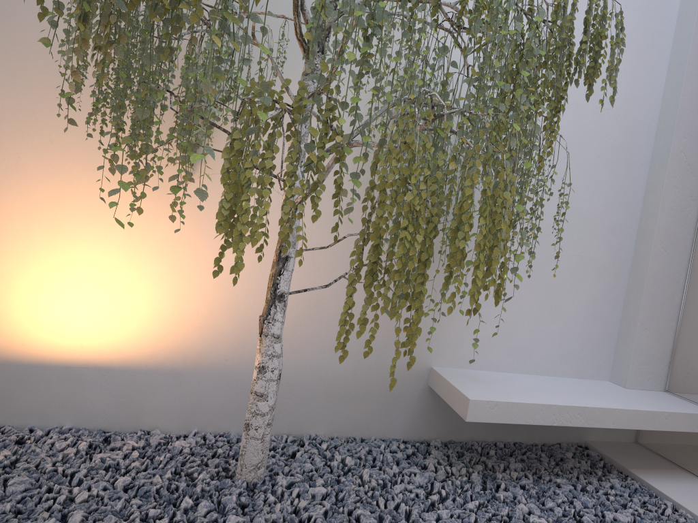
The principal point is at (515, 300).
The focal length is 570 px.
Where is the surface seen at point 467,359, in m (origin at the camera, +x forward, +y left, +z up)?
(3.24, 0.24, -0.34)

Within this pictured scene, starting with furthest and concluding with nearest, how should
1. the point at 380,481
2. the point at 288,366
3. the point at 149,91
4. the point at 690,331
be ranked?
the point at 690,331 > the point at 288,366 > the point at 380,481 > the point at 149,91

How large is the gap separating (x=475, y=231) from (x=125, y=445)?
189cm

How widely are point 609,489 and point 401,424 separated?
1.16 metres

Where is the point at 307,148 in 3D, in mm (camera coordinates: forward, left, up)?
(1530, 549, 406)

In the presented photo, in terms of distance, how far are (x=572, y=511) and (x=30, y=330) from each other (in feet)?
8.14

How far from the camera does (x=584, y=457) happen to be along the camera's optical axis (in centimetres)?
330

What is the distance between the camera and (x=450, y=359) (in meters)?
3.20

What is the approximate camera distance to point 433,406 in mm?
3192

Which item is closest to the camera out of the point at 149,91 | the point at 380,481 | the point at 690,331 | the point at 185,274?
the point at 149,91

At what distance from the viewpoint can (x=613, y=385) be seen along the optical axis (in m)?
3.50

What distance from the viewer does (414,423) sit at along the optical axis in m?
3.16

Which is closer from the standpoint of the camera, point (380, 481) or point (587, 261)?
point (380, 481)

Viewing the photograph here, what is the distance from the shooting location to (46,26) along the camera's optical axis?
2371 mm

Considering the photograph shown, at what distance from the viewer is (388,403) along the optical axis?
309cm

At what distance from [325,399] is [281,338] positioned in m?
0.72

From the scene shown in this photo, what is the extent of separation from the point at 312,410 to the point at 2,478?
1211mm

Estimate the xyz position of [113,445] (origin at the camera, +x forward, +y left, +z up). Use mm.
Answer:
(2433, 1673, -615)

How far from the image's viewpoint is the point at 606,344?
358 centimetres

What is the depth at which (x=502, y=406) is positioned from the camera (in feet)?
8.51

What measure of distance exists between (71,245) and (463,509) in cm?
206

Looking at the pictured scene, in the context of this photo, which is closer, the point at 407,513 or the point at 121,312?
the point at 407,513

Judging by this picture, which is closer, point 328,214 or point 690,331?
point 328,214
